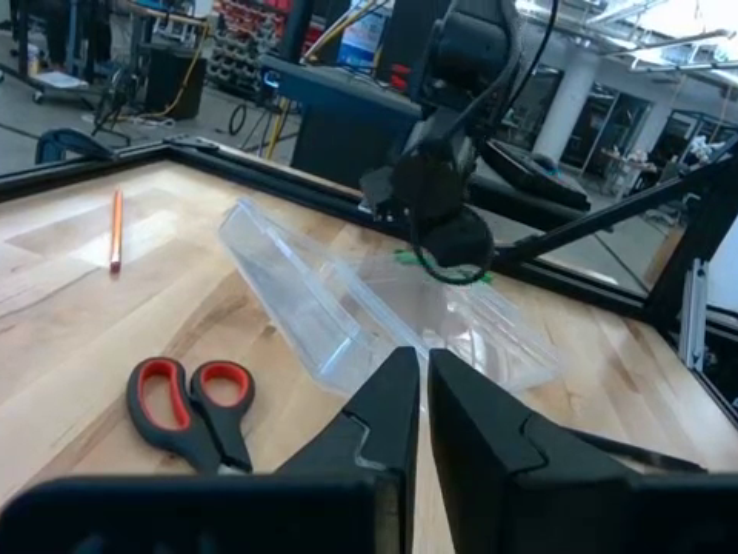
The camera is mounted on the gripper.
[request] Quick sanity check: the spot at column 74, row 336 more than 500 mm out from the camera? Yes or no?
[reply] No
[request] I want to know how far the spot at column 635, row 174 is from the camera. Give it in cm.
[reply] Roughly 378.7 cm
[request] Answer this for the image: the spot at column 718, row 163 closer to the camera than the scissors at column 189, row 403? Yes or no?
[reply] No
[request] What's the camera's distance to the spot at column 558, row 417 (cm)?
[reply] Roughly 39.8 cm
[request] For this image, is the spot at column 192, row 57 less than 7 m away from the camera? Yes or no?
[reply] Yes
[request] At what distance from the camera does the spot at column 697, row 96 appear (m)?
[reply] Roughly 3.823 m
